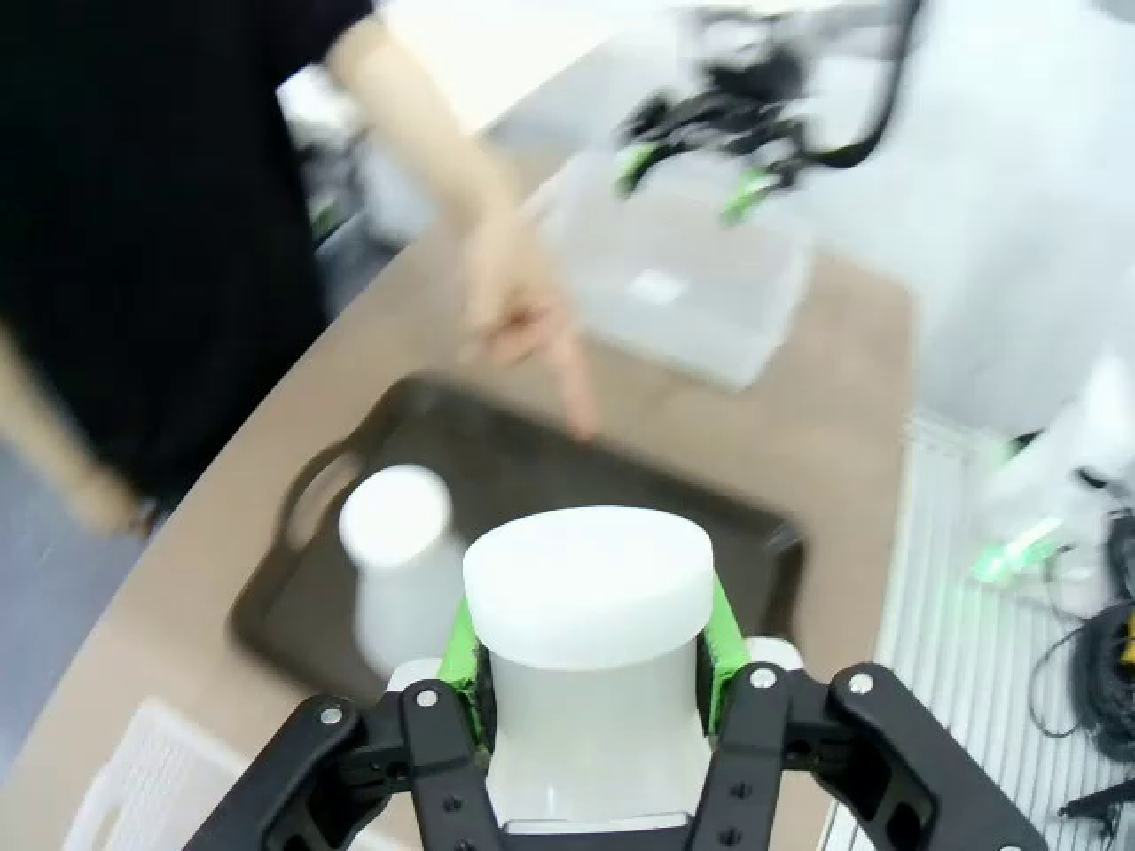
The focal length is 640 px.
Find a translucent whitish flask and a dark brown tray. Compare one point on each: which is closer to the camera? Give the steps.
Translucent whitish flask: at (589, 598), depth ≈ 10.2 cm
Dark brown tray: at (506, 465), depth ≈ 55.1 cm
Compare the depths: 10.2 < 55.1
Closer to the camera: translucent whitish flask
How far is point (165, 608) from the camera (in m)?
0.443
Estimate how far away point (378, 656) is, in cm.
41.7
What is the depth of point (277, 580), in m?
0.460
